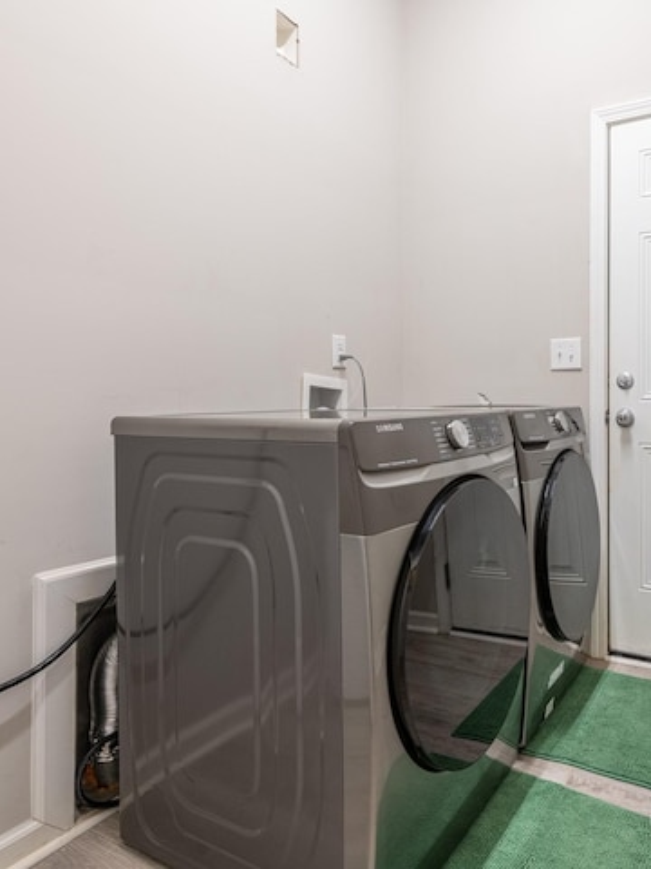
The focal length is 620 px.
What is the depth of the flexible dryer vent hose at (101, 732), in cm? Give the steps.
Opposite edges: (98, 650), (96, 810)
Real size ≈ 36.0 cm
Size in the image = √((98 − 96)² + (810 − 650)²) = 160 px
Distance = focal length × real size ÷ size in the image = 620 × 36.0 ÷ 160 = 139.5 cm
